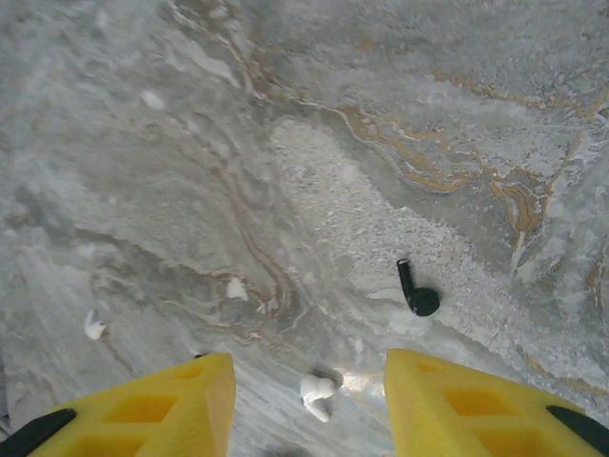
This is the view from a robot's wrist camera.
1. Would shoving the black earbud @ 416,293 rightward bring it closer to the middle of the picture? Format: JSON
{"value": "no"}
2. Sweeping the white earbud @ 317,393 closer to the black earbud @ 416,293: fingers go on which side of the white earbud @ 317,393, left or right, in the camera view? Format: JSON
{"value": "left"}
3. Using the usual image convention with the origin at the top-left corner, which has a smaller row index: the white earbud @ 317,393 or the black earbud @ 416,293? Format: JSON
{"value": "the black earbud"}
